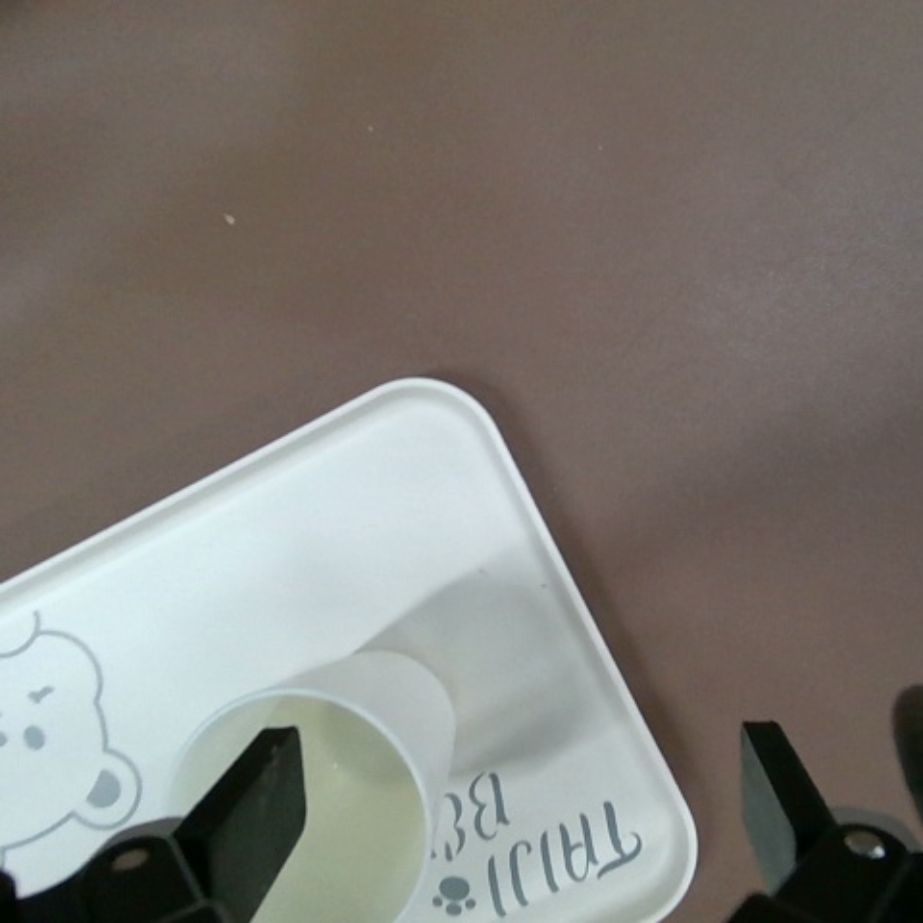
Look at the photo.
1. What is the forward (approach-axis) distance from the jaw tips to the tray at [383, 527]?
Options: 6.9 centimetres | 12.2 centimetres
12.2 centimetres
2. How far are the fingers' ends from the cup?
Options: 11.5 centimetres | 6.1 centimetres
6.1 centimetres
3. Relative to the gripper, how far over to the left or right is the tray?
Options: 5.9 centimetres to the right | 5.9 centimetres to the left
5.9 centimetres to the left
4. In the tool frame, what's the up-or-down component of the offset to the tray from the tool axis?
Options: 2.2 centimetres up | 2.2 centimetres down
2.2 centimetres up
